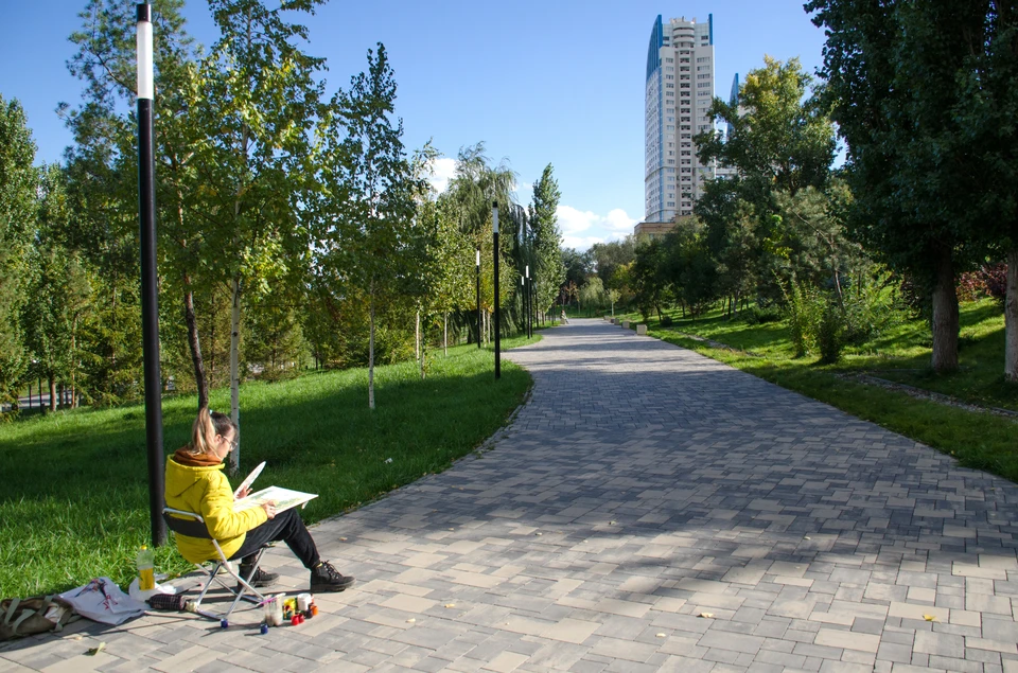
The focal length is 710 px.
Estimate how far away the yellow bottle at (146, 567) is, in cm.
397.9
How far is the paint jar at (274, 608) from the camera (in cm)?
371.1
